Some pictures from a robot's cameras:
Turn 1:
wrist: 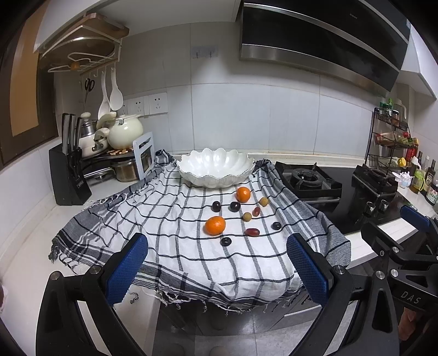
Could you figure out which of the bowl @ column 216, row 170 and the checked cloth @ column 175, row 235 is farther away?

bowl

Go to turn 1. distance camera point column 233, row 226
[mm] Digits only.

402

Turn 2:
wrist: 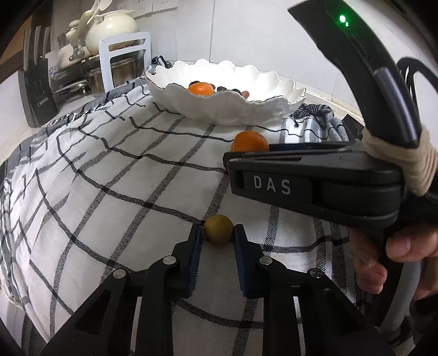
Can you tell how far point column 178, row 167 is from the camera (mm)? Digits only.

176

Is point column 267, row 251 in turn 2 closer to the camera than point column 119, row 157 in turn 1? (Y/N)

Y

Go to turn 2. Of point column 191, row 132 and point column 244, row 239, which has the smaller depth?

point column 244, row 239

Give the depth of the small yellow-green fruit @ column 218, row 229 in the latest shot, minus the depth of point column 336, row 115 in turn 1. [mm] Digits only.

-531

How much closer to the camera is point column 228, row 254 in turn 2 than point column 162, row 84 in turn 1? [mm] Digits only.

480

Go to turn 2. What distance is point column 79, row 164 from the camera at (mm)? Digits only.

167

